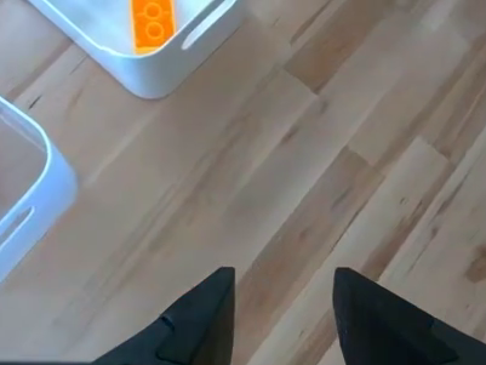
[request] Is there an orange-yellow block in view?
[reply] yes
